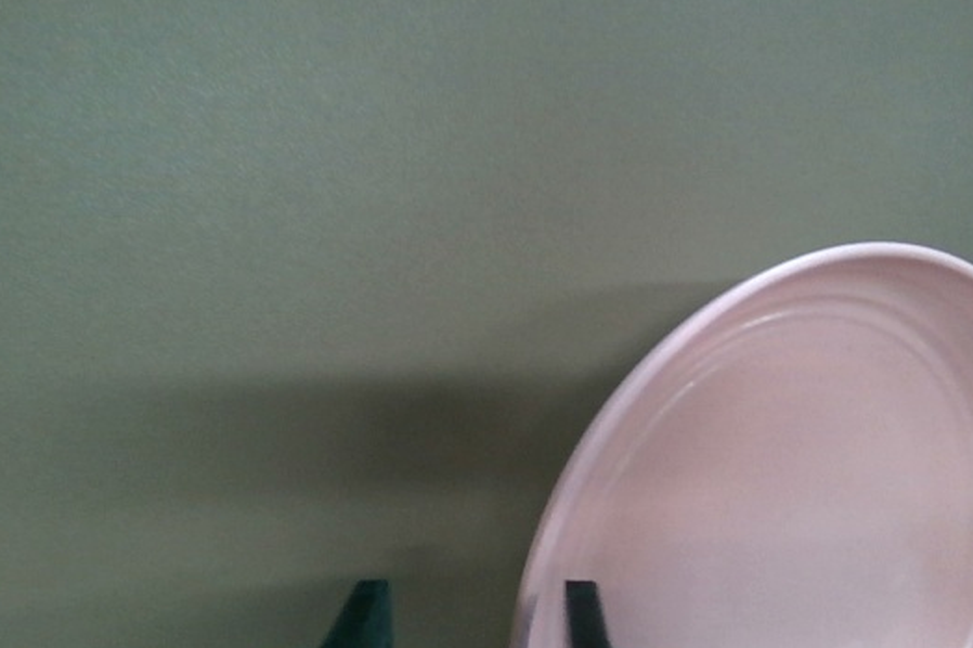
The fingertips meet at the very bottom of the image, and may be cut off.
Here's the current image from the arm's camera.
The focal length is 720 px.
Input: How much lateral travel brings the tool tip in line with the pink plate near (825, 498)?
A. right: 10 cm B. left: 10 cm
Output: A. right: 10 cm
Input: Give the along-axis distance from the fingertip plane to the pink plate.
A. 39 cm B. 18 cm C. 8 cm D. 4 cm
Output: D. 4 cm
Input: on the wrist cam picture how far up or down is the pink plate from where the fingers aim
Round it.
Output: Up: 2 cm
